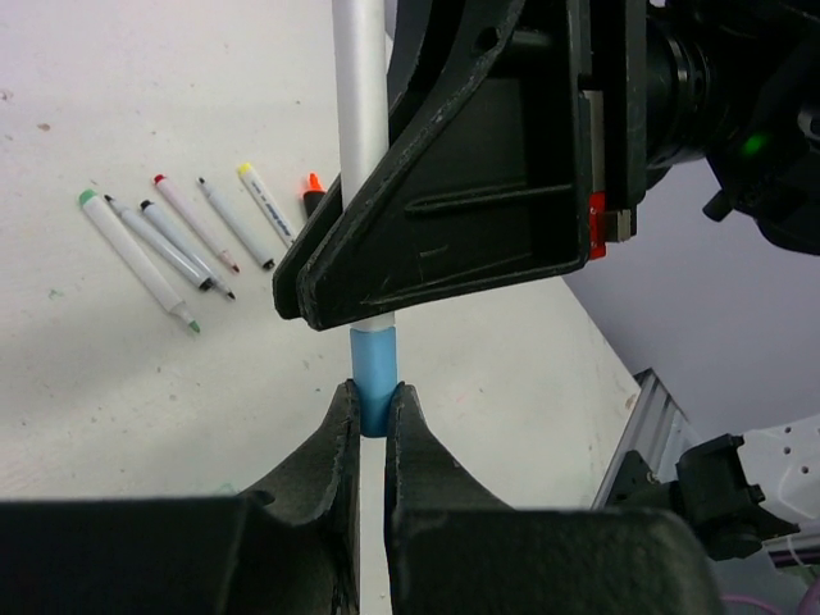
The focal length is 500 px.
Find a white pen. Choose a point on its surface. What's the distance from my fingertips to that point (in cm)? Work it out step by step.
Where the fingertips would meet: at (390, 394), depth ≈ 14.8 cm
White pen: at (92, 205), depth ≈ 30.9 cm
Ahead = object depth - fingertip depth = 30.9 - 14.8 = 16.1 cm
Right of the fingertips ≈ -19.5 cm
Down from the fingertips ≈ -9.1 cm
Straight-line distance = √(ahead² + right² + down²) = √(16.1² + (-19.5)² + (-9.1)²) = 26.9 cm
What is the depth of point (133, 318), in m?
0.301
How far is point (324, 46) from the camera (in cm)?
60.4
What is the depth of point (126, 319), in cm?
29.7
